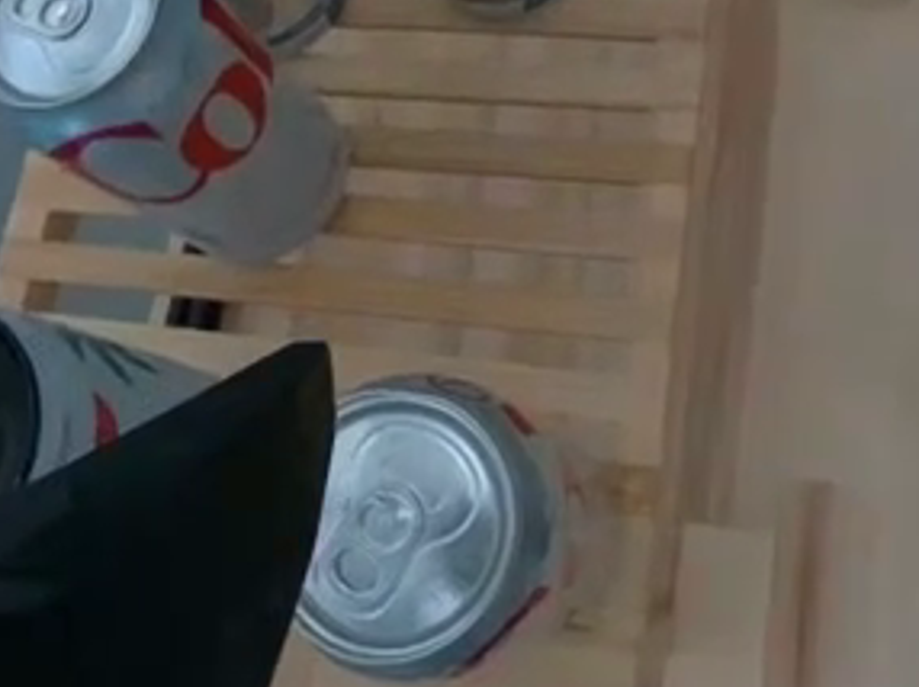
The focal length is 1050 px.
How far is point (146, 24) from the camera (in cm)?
25.0
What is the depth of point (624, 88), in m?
0.364
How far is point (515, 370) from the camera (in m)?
0.339
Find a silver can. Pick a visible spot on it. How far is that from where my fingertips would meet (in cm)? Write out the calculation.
Where the fingertips would meet: at (685, 407), depth: about 11.0 cm
Silver can: at (419, 531), depth: about 20.8 cm
Forward = object depth - fingertip depth = 20.8 - 11.0 = 9.8 cm
Right of the fingertips: about -4.4 cm
Down from the fingertips: about 4.2 cm
Distance = sqrt(forward^2 + right^2 + down^2) = sqrt(9.8^2 + (-4.4)^2 + 4.2^2) = 11.5 cm
